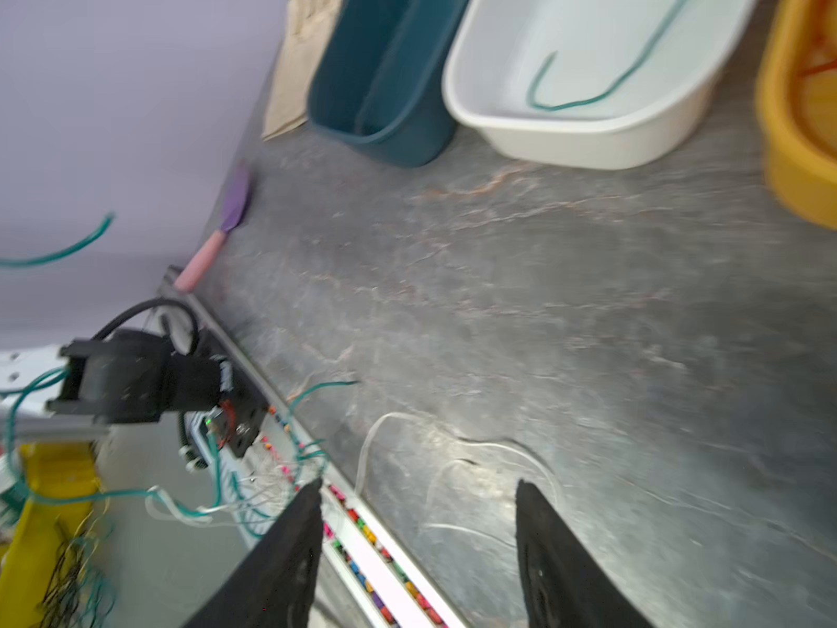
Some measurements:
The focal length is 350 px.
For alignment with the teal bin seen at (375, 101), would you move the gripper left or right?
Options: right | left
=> left
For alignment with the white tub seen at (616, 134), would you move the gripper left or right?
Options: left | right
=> right
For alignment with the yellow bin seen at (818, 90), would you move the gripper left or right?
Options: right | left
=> right
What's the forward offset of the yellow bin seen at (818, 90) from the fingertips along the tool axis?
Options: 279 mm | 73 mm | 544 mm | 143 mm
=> 143 mm
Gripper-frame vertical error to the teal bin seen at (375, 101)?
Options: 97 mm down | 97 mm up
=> 97 mm up
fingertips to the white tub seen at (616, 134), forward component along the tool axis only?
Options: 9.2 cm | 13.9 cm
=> 13.9 cm
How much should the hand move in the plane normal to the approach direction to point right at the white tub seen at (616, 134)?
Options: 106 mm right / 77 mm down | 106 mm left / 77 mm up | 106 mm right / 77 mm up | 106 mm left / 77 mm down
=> 106 mm right / 77 mm up
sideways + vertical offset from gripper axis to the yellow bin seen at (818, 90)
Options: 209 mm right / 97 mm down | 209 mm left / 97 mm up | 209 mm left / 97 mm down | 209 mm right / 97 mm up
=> 209 mm right / 97 mm up
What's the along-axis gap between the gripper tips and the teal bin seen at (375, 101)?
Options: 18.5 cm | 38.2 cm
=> 38.2 cm
